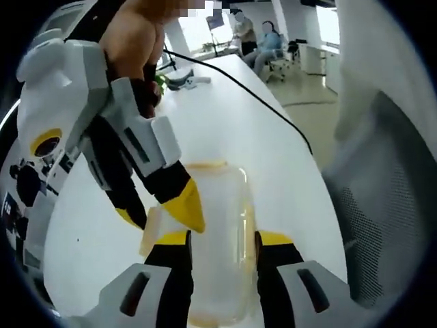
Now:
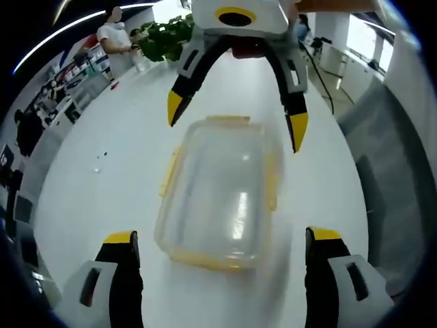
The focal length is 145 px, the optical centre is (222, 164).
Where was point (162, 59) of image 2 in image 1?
hidden
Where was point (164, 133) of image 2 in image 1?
[113, 231]
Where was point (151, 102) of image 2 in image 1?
hidden
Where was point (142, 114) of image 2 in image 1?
[99, 199]
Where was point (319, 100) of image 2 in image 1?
[297, 140]
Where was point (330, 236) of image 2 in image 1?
on the gripper
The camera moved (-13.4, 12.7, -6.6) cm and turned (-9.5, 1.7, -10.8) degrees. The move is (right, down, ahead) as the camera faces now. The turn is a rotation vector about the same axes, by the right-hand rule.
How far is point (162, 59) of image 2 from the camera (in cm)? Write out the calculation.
In image 1: hidden, so can't triangulate
Depth ≈ 54.4 cm
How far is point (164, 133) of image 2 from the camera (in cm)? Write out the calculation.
In image 1: (113, 231)
Lens distortion: too large to triangulate
Depth ≈ 29.7 cm
